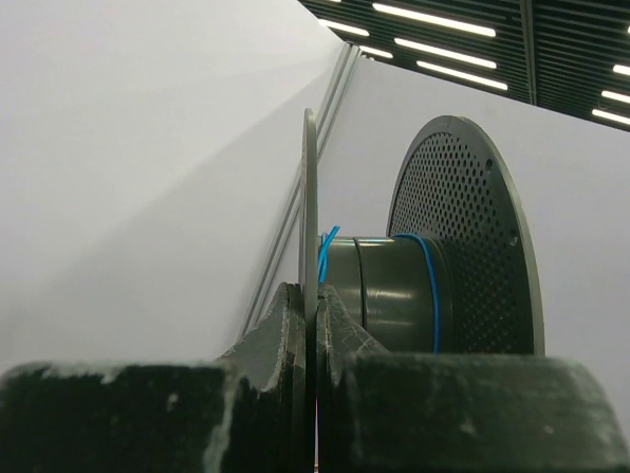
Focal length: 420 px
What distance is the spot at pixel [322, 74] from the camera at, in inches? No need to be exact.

36 inches.

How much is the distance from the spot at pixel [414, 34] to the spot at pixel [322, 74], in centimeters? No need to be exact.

347 centimeters.

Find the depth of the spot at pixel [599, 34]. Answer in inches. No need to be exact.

114 inches.

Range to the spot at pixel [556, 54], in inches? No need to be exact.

131 inches.

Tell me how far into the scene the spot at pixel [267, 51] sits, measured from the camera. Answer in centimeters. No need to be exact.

74 centimeters.

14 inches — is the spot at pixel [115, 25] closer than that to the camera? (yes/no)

No.

